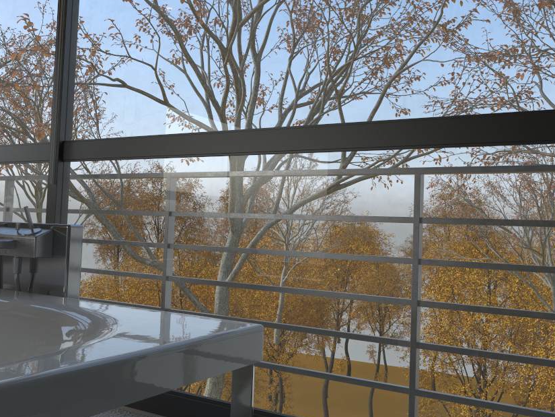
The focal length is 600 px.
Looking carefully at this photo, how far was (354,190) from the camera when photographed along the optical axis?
137 inches

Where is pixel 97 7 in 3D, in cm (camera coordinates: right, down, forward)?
(-132, -148, 434)

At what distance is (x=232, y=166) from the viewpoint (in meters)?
14.0

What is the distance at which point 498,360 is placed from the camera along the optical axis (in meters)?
46.6

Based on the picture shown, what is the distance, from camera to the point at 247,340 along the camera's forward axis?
1.32 m

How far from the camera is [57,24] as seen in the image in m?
2.66

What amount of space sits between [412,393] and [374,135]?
10.7 feet

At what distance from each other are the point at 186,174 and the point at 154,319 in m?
3.98

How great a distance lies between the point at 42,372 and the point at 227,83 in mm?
11249

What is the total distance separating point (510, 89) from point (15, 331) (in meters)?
2.92

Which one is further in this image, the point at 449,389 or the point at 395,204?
the point at 449,389

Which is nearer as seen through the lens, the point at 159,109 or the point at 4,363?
the point at 4,363

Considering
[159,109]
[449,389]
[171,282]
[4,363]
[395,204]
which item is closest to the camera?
[4,363]

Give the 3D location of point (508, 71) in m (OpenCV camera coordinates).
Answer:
(1.31, -0.78, 3.41)

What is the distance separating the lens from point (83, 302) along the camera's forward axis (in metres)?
1.62

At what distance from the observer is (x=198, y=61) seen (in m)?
3.94

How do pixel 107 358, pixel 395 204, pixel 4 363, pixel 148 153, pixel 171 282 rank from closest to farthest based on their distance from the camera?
pixel 4 363, pixel 107 358, pixel 148 153, pixel 395 204, pixel 171 282

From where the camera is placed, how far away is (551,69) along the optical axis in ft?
11.2

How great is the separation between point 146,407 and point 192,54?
2410 millimetres

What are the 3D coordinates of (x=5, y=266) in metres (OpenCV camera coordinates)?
(-0.90, 0.19, 1.94)

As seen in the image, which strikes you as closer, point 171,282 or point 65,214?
point 171,282

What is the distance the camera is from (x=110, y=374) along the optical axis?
0.97m

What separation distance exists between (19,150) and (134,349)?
2054mm
